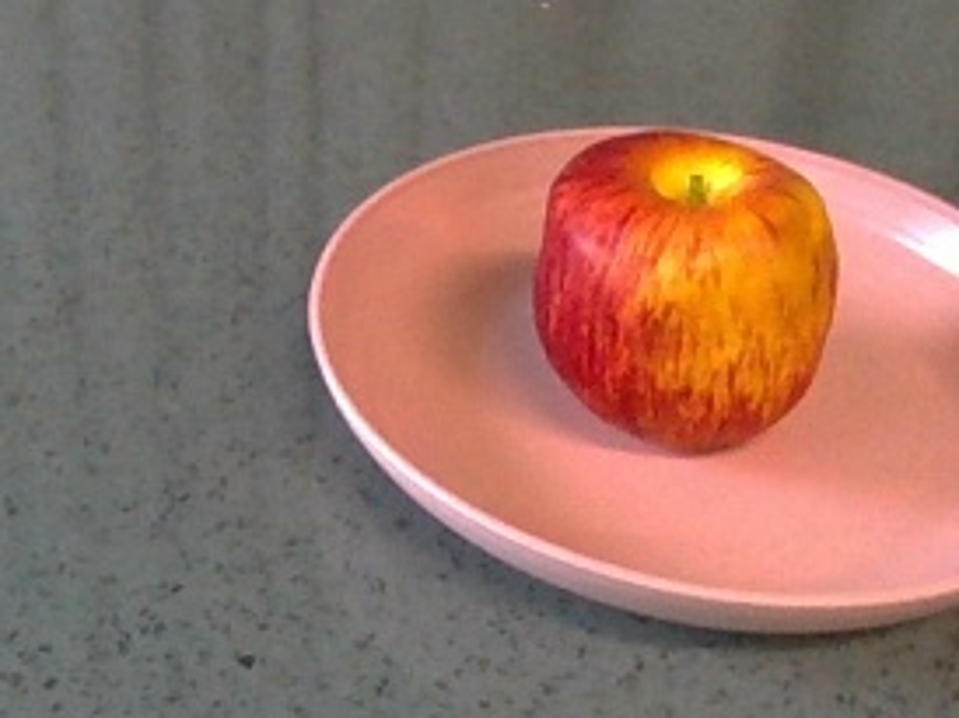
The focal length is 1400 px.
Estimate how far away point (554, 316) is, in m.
0.322
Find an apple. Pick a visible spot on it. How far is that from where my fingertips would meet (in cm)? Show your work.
Where the fingertips would meet: pixel (484, 496), depth ≈ 10.2 cm
Apple: pixel (687, 267), depth ≈ 29.5 cm
Forward = object depth − fingertip depth = 29.5 − 10.2 = 19.3 cm
Right of the fingertips ≈ 6.0 cm
Down from the fingertips ≈ -0.8 cm
Total distance = √(forward² + right² + down²) = √(19.3² + 6.0² + (-0.8)²) = 20.2 cm
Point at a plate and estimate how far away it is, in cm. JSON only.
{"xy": [950, 446], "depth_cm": 32.8}
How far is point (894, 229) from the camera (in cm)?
39.2
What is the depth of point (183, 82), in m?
0.521
